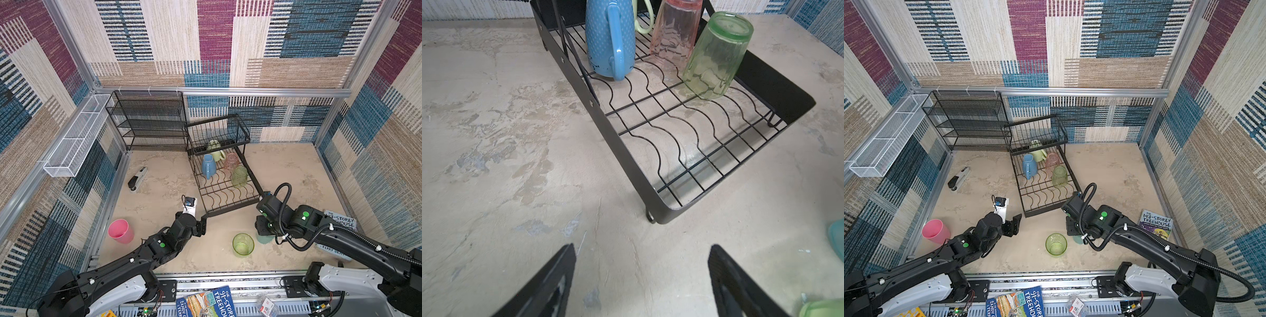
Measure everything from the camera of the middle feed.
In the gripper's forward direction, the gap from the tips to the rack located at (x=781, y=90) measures 24.1 cm.
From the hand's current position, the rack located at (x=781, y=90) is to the right.
